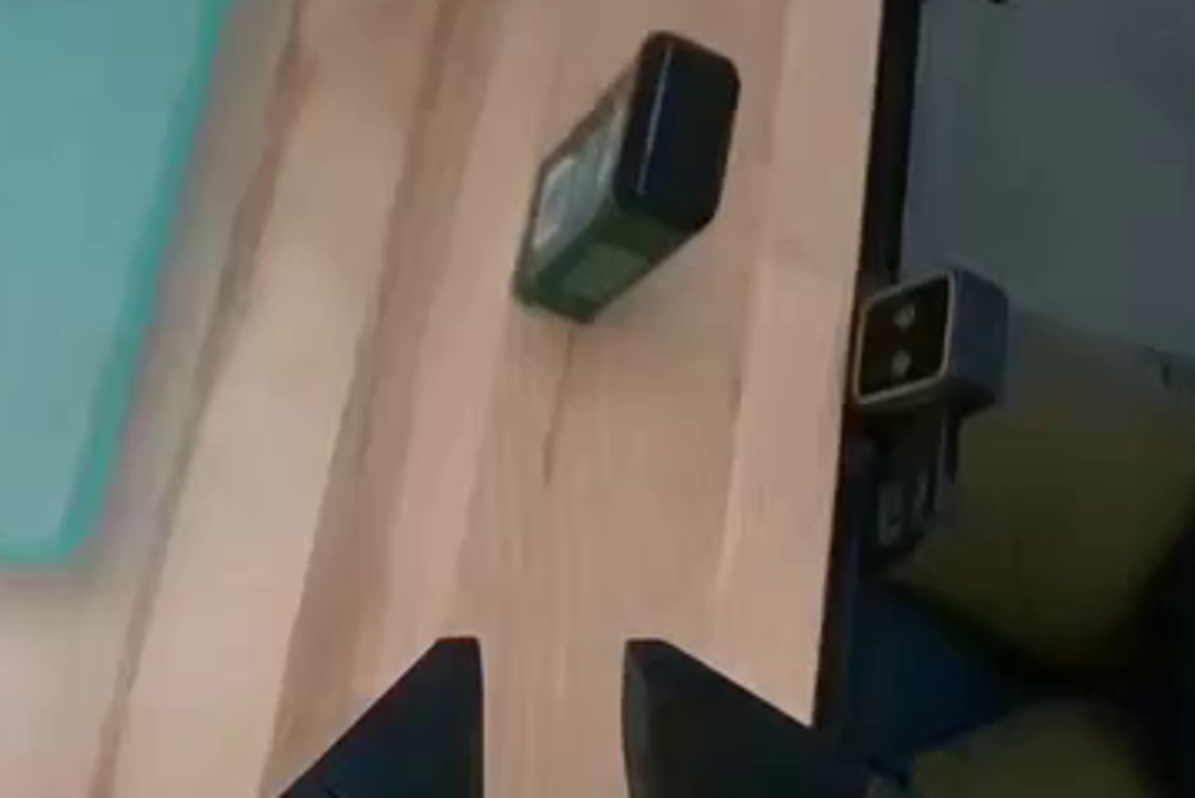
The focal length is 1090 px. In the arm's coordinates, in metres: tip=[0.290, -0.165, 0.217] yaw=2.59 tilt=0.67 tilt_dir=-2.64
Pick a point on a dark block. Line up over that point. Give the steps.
Dark block: at (629, 128)
Spot straight below the gripper: (198, 736)
Offset right in the picture: about 0.100 m
Offset up in the picture: about 0.167 m
Picture right, in the arm's axes = (cos(yaw), sin(yaw)) = (cos(2.59), sin(2.59)) = (-0.852, 0.524)
Picture up, in the arm's axes = (-sin(yaw), cos(yaw)) = (-0.524, -0.852)
Move = offset right * picture right + offset up * picture up = 0.100 * (-0.852, 0.524) + 0.167 * (-0.524, -0.852) = (-0.173, -0.090) m
Goal = tip + move = (0.290, -0.165) + (-0.173, -0.090) = (0.117, -0.255) m
Distance to move = sqrt((-0.173)^2 + (-0.090)^2) = 0.195 m
Lined up before moving (within 0.02 m)? 0.195 >= 0.02, so no
